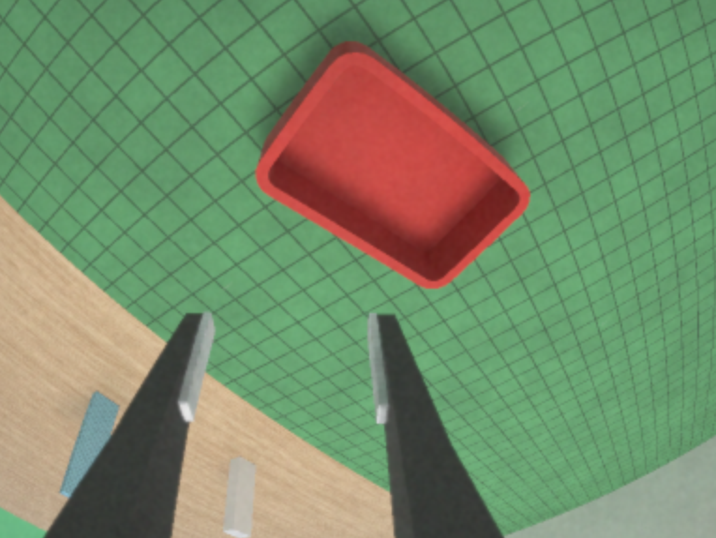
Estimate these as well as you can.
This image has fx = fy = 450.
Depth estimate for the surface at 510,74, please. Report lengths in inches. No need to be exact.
9
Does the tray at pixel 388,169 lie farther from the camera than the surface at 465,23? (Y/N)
Y
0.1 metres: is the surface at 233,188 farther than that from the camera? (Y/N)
Y
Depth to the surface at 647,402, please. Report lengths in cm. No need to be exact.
47
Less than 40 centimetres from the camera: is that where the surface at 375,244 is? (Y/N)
Y
